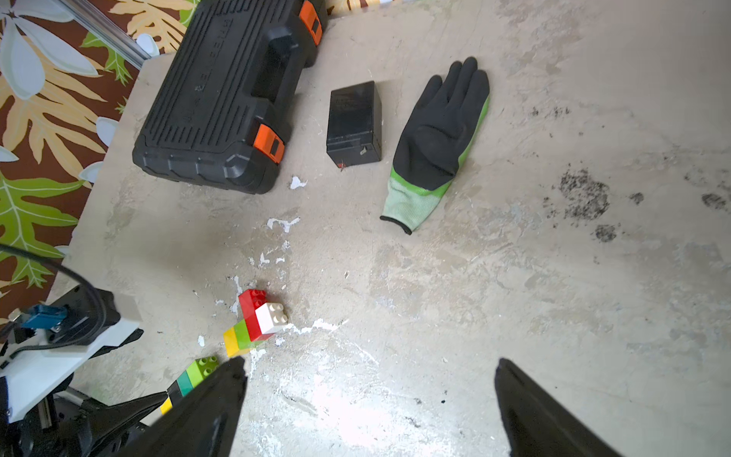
- In this picture, how far from the camera is point (421, 380) in centimetres? Digits only.
= 29.8
- How much distance separates the camera from point (103, 380) in centimetres? Digits only.
= 44.2
- What margin of depth does point (97, 228) have over point (521, 160) in centimetres? Digits only.
= 22.8
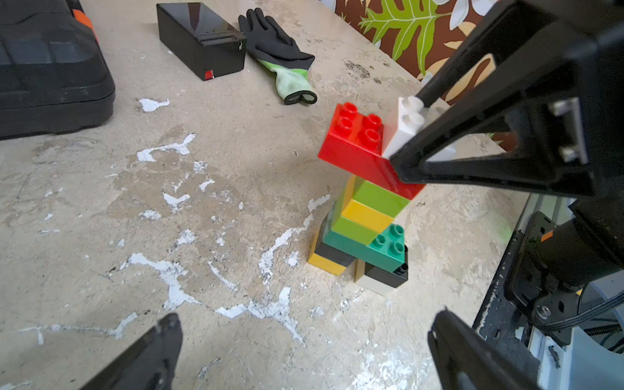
- In this picture, how far from the camera is point (36, 358) in centimetres? Digits only.
= 15.4
- How much distance separates the camera from point (324, 181) in centimetres? Digits only.
= 30.9
- What margin of depth does point (115, 143) have over point (28, 183) in centimetres? Digits only.
= 4.4
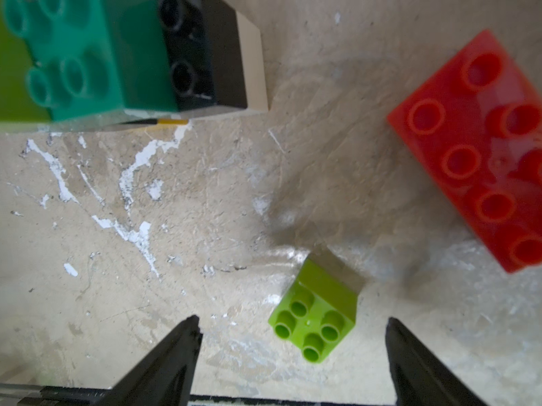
- In this picture, how far from the camera is point (20, 171) in centimetres? Digits only.
= 20.8
- How much distance separates the camera from point (55, 198) in centimetres? Digits only.
= 19.8
- What margin of depth does point (146, 201) have over point (422, 205) in centimetres? Digits only.
= 6.5
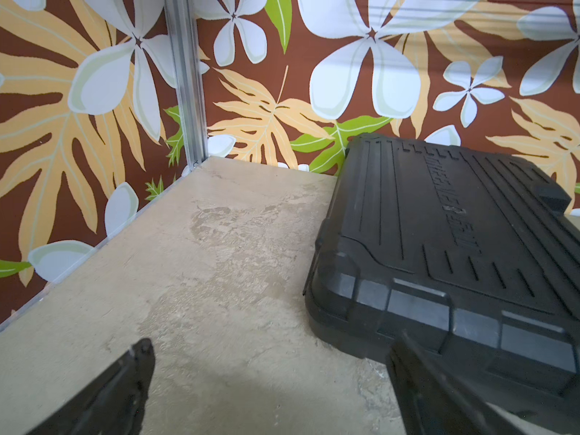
- In this picture, how far from the camera is point (404, 195) in centimetres? Digits only.
= 27.6
- How much distance separates the camera from point (114, 119) in centimetres? Digits only.
= 32.4
- What margin of depth does point (166, 223) have over point (246, 300) in centimetres? Digits only.
= 8.2
